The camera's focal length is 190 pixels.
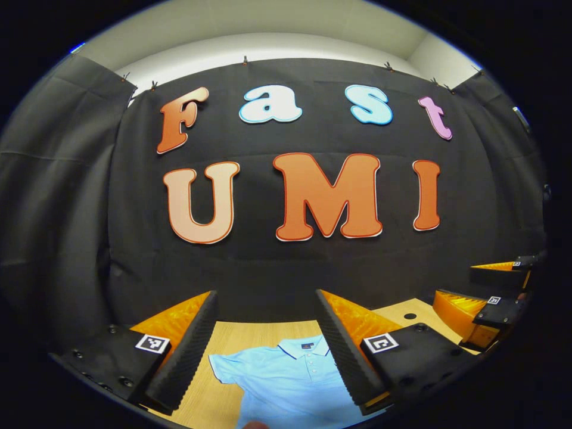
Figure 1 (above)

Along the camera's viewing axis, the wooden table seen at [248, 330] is 57 cm out.
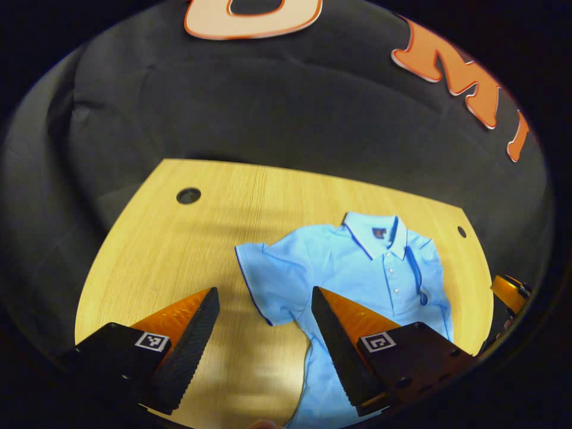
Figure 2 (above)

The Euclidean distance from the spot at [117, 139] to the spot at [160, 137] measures 13 cm.
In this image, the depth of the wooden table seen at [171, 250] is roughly 28 cm.
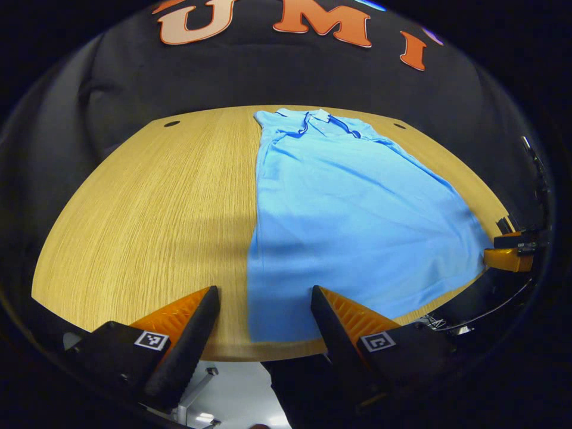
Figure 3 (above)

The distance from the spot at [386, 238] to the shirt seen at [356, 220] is 4 cm.
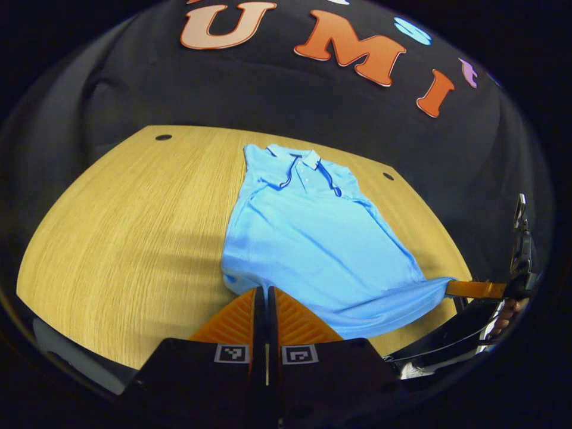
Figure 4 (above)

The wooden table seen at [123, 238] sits 21 cm from the camera.
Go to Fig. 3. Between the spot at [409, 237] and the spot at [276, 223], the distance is 17 cm.
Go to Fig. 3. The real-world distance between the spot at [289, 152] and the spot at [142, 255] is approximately 28 cm.
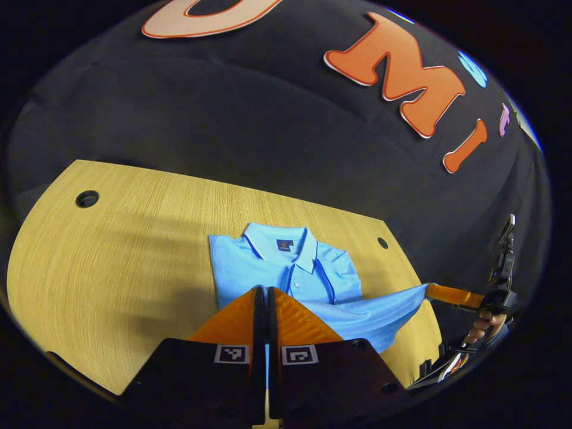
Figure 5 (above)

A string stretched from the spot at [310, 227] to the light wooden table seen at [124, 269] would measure 42 cm.
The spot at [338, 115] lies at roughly 34 cm from the camera.
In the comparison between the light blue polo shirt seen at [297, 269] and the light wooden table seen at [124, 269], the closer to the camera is the light wooden table.
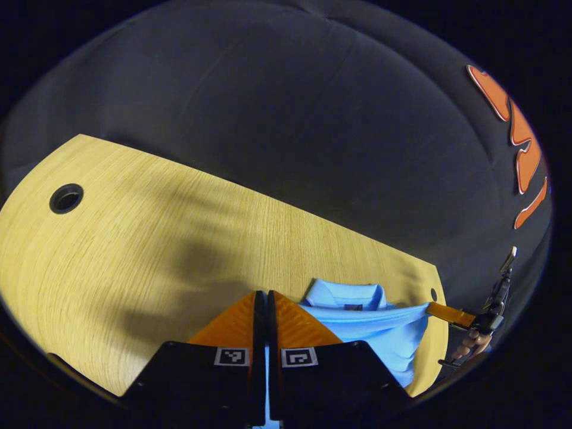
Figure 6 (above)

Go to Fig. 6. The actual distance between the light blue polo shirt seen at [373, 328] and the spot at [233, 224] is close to 25 cm.
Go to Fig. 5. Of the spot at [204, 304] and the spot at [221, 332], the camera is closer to the spot at [221, 332].
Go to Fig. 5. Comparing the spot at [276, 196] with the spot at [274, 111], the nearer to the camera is the spot at [274, 111].
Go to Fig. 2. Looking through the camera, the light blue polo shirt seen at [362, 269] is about 32 cm away.
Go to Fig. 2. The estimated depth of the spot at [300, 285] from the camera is 28 cm.
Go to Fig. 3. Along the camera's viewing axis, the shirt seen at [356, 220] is 21 cm out.
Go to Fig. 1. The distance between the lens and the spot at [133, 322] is 50 cm.
